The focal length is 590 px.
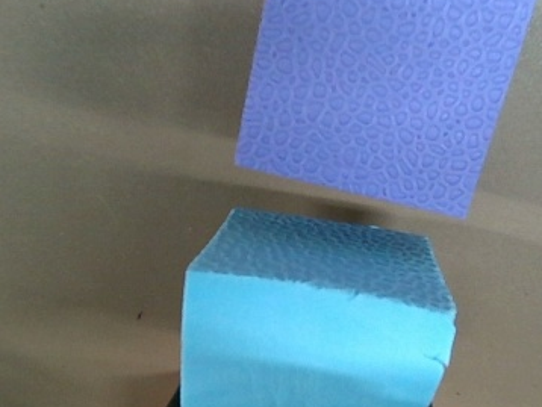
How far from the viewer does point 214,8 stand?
0.19 metres

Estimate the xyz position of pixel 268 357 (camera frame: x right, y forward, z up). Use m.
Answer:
(0.000, 0.124, -0.032)

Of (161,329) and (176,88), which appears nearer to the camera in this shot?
(176,88)

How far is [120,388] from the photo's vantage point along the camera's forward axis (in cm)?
24.9

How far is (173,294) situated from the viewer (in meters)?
0.23

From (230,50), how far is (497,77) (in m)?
0.10

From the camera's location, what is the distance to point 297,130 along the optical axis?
0.14 m

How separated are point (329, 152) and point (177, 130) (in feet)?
0.27

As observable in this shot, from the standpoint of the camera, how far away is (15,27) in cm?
20.6

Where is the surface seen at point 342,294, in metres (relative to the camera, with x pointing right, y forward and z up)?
(0.015, 0.119, -0.018)

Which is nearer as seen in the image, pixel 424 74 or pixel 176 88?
pixel 424 74

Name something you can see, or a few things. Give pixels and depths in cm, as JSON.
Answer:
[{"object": "purple block", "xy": [382, 62], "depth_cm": 13.2}]

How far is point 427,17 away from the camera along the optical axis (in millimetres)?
128

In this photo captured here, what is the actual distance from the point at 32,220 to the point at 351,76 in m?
0.15

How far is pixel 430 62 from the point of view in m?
0.13

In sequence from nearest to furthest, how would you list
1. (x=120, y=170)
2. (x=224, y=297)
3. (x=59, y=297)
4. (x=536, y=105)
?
1. (x=224, y=297)
2. (x=536, y=105)
3. (x=120, y=170)
4. (x=59, y=297)

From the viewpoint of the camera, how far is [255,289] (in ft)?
0.40

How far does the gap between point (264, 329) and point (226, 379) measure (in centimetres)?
1.5
